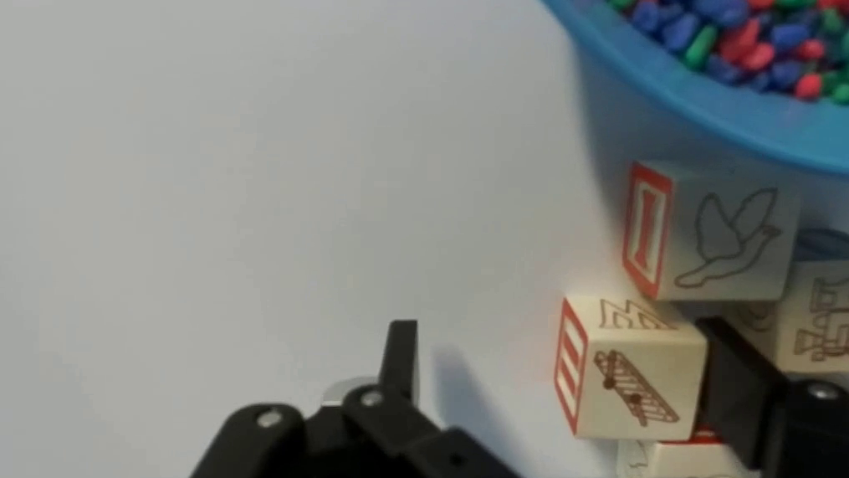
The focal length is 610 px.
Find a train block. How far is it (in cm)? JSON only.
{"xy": [843, 318], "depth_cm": 14.9}
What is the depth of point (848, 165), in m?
0.098
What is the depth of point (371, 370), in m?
0.183
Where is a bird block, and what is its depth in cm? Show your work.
Location: (734, 239)
Edge pixels: (703, 299), (716, 175)
Apparent span = √((716 − 703)² + (299 − 175)²) = 125 px
Physical span ≈ 2.9 cm
Depth = focal length × physical span ÷ apparent span = 610 × 2.9 ÷ 125 = 14.2 cm
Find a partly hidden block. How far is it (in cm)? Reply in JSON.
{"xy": [687, 464], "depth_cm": 16.3}
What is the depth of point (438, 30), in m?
0.151
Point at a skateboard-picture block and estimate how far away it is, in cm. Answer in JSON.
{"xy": [637, 389], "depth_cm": 15.3}
